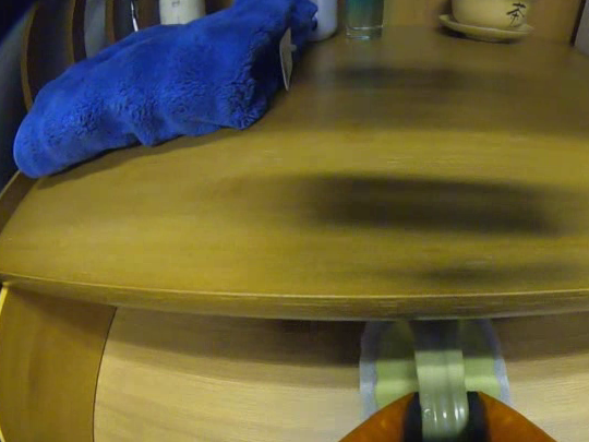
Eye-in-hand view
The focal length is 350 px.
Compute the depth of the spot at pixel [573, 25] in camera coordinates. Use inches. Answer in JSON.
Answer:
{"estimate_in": 9.4}
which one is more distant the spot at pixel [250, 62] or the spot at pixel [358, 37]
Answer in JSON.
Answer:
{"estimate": "spot at pixel [358, 37]"}
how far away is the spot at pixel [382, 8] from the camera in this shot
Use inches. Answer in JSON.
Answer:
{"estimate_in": 10.6}
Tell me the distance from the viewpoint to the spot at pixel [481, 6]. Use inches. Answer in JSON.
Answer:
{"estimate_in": 8.8}
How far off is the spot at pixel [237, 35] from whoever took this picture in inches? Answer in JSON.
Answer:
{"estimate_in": 6.2}
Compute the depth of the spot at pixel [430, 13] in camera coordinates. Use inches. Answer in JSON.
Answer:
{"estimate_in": 12.0}
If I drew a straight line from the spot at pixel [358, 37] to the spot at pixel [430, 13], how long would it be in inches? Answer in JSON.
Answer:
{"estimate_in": 4.2}
